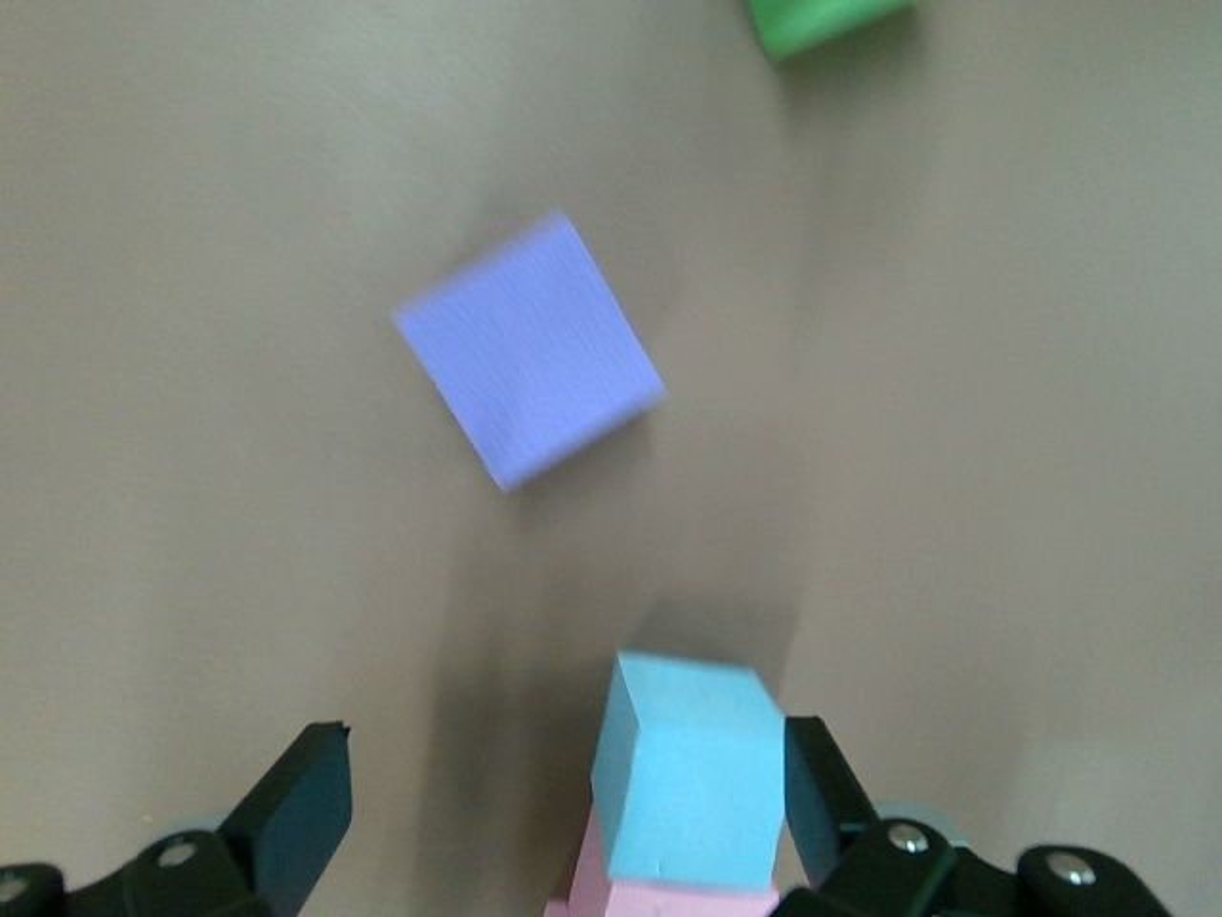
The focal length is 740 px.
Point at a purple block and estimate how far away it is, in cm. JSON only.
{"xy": [527, 348], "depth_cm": 23.0}
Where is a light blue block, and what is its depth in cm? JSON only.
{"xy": [690, 759], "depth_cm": 25.8}
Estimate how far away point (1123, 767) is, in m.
0.351
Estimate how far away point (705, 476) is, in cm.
30.0
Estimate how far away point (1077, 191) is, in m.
0.297
